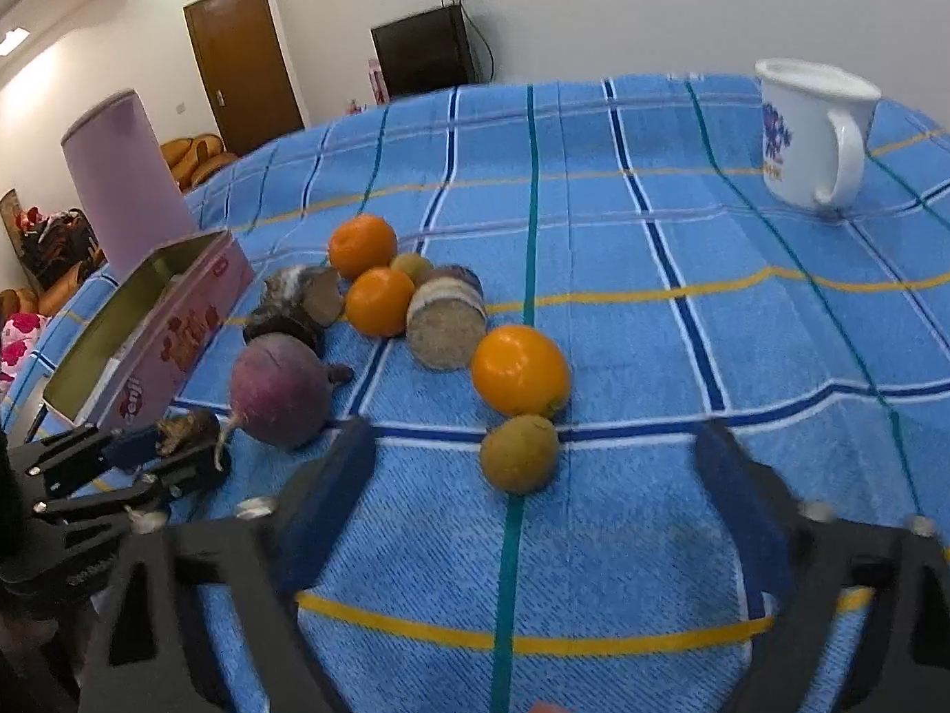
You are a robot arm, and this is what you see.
The small brown fruit at 519,455 width? In mm, please. Tell me briefly.
About 26 mm.
How do the television at 423,51 and the orange at 519,371 compare, which is closer to the camera? Tell me briefly.
Going with the orange.
What's the length of the vector from the orange at 519,371 to the television at 423,51? In mm, please. Tell me briefly.
Straight line: 2024 mm.
